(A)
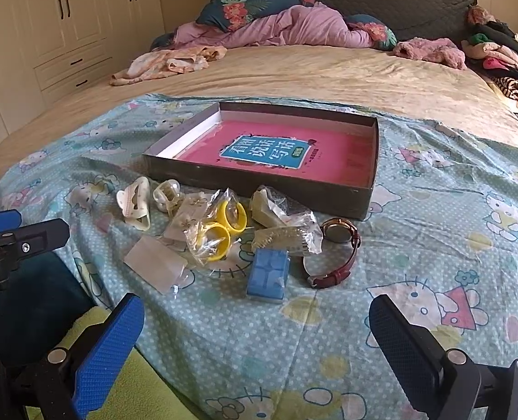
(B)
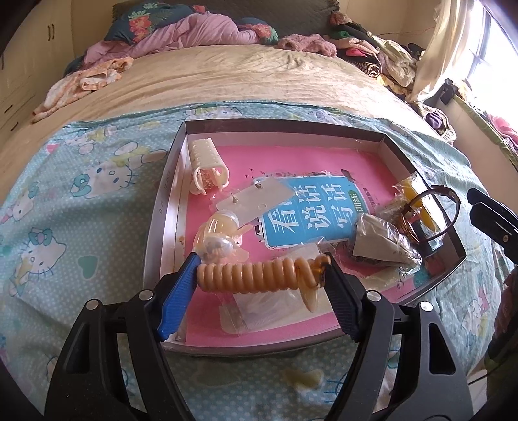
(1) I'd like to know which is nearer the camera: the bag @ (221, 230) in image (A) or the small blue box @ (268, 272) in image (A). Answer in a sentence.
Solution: Between the bag @ (221, 230) in image (A) and the small blue box @ (268, 272) in image (A), the one closer to the camera is the small blue box.
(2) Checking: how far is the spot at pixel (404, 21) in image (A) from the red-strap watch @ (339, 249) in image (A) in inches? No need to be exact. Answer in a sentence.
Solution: The straight-line distance between the spot at pixel (404, 21) in image (A) and the red-strap watch @ (339, 249) in image (A) is 81 in.
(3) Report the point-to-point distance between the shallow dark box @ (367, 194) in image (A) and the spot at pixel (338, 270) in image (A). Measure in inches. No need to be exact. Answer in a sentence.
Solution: The direct distance between the shallow dark box @ (367, 194) in image (A) and the spot at pixel (338, 270) in image (A) works out to 3 in.
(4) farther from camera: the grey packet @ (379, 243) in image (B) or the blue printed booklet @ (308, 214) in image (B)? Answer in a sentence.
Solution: Of the grey packet @ (379, 243) in image (B) and the blue printed booklet @ (308, 214) in image (B), the more remote from the camera is the blue printed booklet.
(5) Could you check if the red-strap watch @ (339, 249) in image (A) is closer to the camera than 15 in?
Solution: yes
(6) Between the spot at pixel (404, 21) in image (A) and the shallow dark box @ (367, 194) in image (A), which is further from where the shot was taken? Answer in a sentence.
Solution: Of the pair the shallow dark box @ (367, 194) in image (A) and the spot at pixel (404, 21) in image (A), the one farther out is the spot at pixel (404, 21) in image (A).
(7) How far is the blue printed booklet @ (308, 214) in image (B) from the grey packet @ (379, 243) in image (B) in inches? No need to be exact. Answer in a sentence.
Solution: From the blue printed booklet @ (308, 214) in image (B) to the grey packet @ (379, 243) in image (B) it is 3 in.
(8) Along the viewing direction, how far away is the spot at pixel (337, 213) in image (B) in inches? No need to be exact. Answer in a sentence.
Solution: The camera's distance to the spot at pixel (337, 213) in image (B) comes out to 7 in.
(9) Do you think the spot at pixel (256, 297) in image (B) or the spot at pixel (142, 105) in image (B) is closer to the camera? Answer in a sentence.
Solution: In the comparison between the spot at pixel (256, 297) in image (B) and the spot at pixel (142, 105) in image (B), the closer to the camera is the spot at pixel (256, 297) in image (B).
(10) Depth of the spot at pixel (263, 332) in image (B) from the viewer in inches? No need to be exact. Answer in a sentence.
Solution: From where the picture was taken, the spot at pixel (263, 332) in image (B) is about 5 in away.
